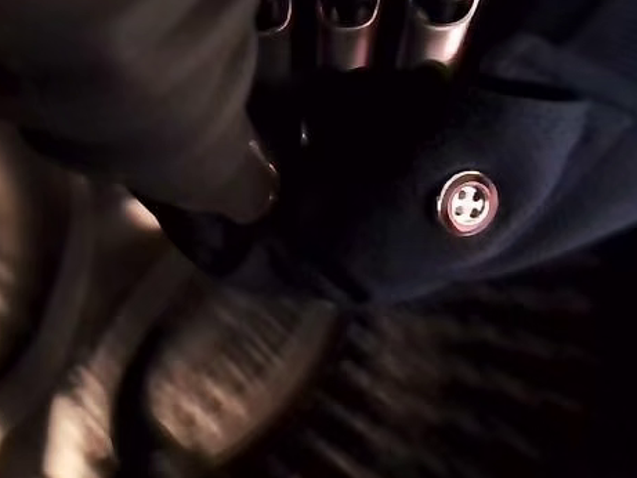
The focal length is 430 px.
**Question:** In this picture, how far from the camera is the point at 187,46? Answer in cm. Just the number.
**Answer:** 6.2

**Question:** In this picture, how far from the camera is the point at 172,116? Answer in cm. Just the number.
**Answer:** 6.8

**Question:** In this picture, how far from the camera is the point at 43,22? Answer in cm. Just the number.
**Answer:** 4.7

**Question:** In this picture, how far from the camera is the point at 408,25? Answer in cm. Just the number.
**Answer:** 8.2

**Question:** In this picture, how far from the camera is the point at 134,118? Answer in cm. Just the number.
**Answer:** 6.5

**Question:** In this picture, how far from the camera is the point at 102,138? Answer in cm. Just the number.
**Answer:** 6.7

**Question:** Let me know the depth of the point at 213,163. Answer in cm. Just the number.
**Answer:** 8.4

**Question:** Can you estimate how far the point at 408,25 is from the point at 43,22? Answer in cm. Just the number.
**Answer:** 6.1

